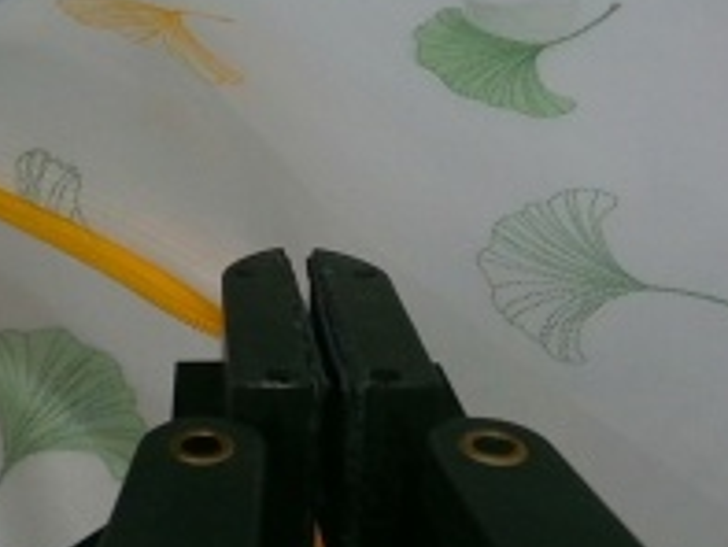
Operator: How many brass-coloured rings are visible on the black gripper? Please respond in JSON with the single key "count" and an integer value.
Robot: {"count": 2}
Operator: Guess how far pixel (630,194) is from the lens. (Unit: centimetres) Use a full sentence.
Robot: Pixel (630,194) sits 20.1 cm from the camera.
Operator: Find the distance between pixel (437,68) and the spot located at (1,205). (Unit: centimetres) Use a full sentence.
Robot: The 3D distance between pixel (437,68) and the spot located at (1,205) comes to 12.5 cm.
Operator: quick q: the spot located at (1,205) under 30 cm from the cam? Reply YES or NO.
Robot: YES.
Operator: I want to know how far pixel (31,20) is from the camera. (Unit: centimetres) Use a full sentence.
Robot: Pixel (31,20) sits 25.3 cm from the camera.
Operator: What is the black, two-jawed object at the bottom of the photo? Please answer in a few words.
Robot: A robotic gripper
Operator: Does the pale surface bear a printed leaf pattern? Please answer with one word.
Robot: Yes
